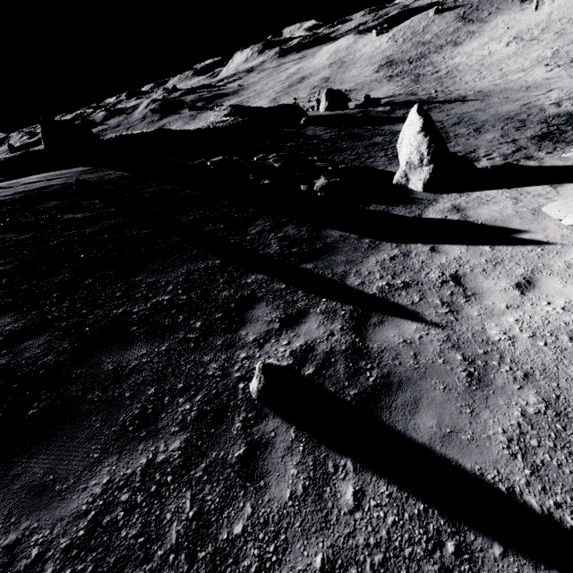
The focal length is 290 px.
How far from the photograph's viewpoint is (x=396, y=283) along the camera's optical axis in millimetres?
5738

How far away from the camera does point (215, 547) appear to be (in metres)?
2.50

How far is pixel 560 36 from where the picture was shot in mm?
46469

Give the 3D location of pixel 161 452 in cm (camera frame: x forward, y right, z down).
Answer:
(315, -137, 183)

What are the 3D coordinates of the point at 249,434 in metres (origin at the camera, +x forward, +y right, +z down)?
(3.30, -0.43, 1.71)

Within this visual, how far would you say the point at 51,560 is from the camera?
95.2 inches

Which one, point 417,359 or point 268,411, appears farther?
point 417,359

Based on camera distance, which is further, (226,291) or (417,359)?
(226,291)

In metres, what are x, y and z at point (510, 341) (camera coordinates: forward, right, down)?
(4.14, 3.24, 0.80)

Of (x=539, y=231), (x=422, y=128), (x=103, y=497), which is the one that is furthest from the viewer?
(x=422, y=128)

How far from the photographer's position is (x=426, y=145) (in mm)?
10008

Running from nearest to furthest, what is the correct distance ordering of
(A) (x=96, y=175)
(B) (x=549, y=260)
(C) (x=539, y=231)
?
(B) (x=549, y=260)
(C) (x=539, y=231)
(A) (x=96, y=175)

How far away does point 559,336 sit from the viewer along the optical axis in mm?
3994

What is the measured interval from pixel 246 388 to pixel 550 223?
771 cm

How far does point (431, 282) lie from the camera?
5.68 metres

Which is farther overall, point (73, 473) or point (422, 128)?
point (422, 128)

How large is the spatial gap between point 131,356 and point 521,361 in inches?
216

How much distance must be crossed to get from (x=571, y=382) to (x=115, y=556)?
5.16 meters

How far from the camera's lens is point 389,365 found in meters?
3.98

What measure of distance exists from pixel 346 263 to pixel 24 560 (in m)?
6.17

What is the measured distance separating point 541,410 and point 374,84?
81445mm

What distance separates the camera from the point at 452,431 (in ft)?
10.5

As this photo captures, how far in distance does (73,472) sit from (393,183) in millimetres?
12150
